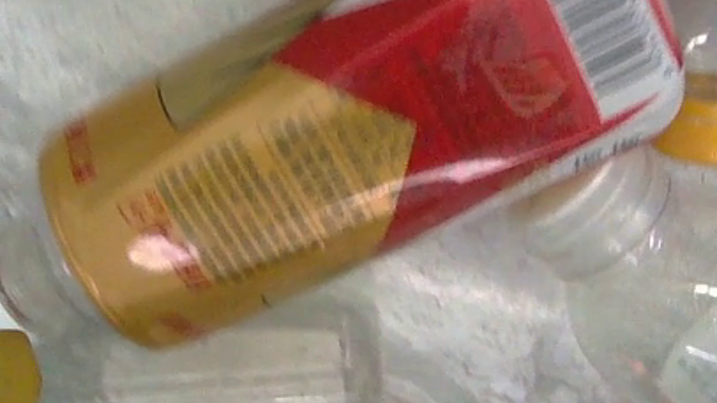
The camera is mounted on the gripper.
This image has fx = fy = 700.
**Question:** To get farther from the bottle located at <668, 264>, which way should the gripper slide sideways in the camera's view, right or left?
**Answer:** Left.

**Question:** From the camera's perspective, if the gripper moves sideways to knock the bottle located at <668, 264> aside, is the gripper side closest to the bottle located at <668, 264> its left or right?
**Answer:** Right.

